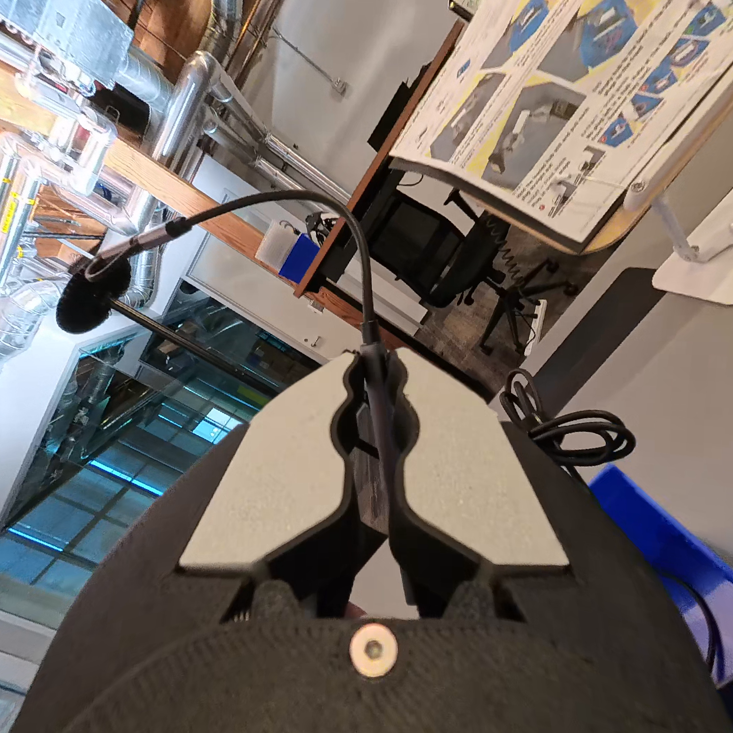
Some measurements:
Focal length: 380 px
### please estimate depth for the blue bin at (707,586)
approximately 29.2cm

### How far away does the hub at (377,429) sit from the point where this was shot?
approximately 13.6cm

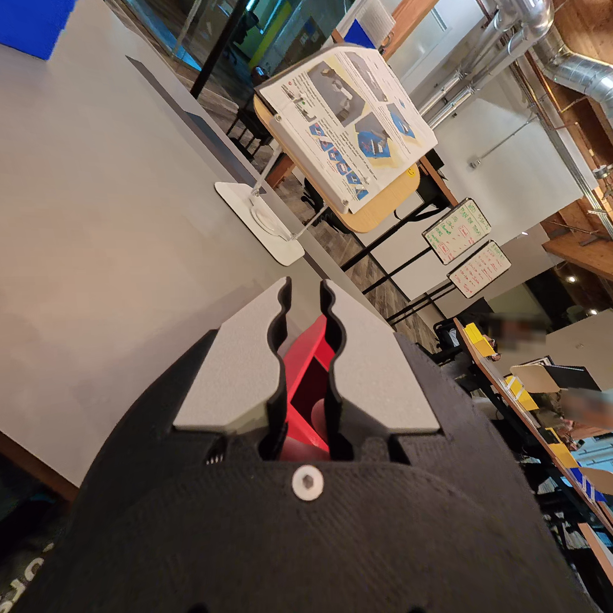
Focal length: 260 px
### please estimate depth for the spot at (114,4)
approximately 256.5cm

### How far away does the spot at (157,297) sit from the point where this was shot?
approximately 29.0cm

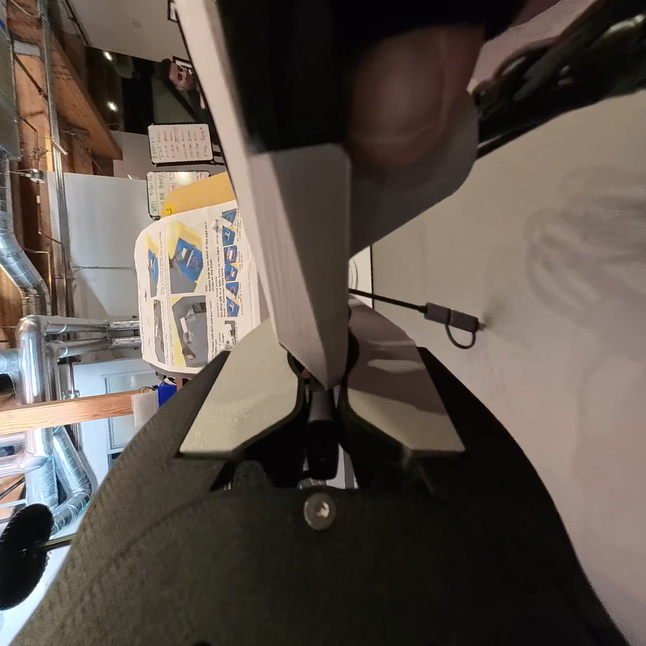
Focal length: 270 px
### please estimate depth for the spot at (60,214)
approximately 368.8cm

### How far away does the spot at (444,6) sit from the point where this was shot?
approximately 3.6cm

